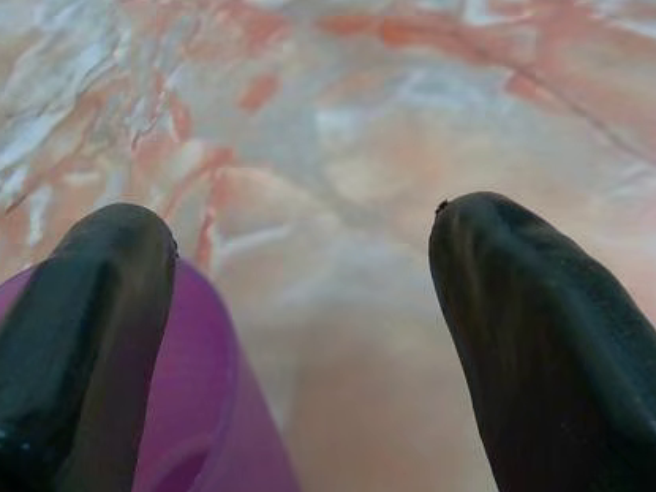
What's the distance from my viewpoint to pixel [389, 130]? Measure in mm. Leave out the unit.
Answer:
262
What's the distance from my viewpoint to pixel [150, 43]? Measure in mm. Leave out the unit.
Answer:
364
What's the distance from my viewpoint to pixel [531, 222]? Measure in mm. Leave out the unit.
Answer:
83
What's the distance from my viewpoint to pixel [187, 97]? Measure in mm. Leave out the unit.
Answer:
318
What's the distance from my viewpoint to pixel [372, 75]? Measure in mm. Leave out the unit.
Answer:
289
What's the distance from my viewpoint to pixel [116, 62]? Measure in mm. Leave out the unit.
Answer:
361
